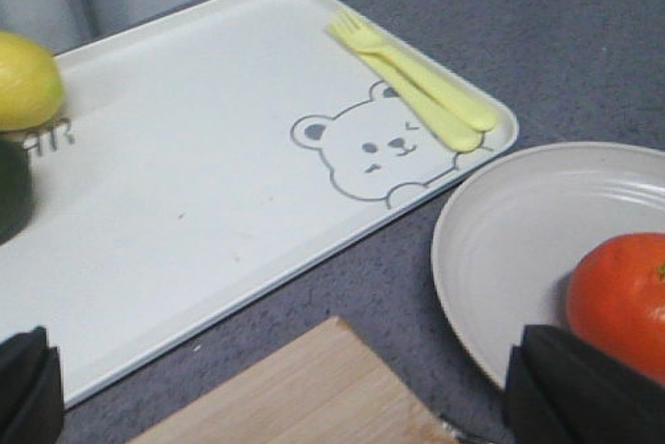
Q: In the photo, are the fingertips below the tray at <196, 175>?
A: Yes.
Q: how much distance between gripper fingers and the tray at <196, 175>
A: Approximately 297 millimeters.
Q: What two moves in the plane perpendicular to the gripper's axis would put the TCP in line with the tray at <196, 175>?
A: Left by 50 millimeters and down by 43 millimeters.
